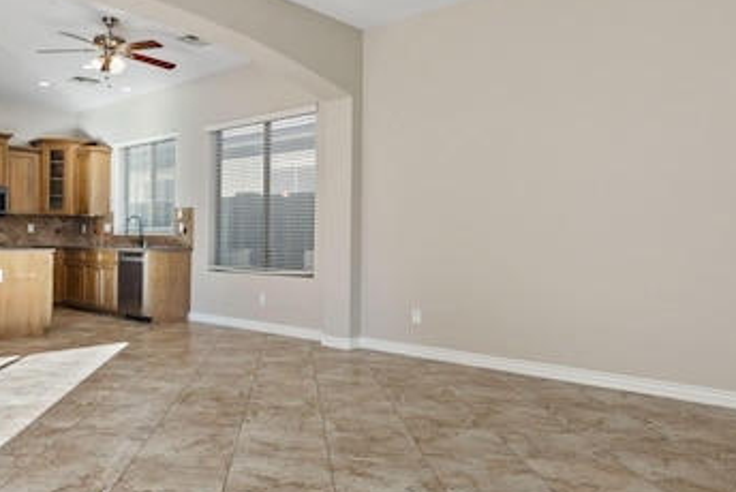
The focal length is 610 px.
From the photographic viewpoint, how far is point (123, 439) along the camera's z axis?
3.08 m

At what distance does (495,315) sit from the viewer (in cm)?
520

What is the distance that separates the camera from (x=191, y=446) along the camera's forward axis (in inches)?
120

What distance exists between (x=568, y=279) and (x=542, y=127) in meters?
1.21

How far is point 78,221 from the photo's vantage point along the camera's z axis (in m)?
9.57

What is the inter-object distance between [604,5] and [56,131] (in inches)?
326

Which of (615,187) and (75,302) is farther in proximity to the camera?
(75,302)

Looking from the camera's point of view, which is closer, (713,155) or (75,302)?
(713,155)

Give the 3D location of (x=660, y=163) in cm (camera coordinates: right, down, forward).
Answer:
(199, -57, 446)

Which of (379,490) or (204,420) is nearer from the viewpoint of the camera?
(379,490)

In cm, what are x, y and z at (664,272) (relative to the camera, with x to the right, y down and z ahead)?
(201, 18, 444)

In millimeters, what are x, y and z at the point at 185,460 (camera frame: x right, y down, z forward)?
(-884, 1030, 2830)

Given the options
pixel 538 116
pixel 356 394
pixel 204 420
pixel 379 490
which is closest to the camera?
pixel 379 490

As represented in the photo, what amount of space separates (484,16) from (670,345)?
117 inches

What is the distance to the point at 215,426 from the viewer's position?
3.37 metres

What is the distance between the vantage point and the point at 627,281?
4594mm

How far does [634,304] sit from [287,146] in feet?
12.8

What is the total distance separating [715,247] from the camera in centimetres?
426

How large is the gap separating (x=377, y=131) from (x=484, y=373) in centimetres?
247

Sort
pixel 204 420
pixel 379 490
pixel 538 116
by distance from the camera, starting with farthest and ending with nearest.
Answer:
pixel 538 116, pixel 204 420, pixel 379 490

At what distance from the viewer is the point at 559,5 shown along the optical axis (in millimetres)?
4889

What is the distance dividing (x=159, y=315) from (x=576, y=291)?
4931 millimetres

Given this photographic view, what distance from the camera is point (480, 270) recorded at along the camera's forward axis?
5.28m
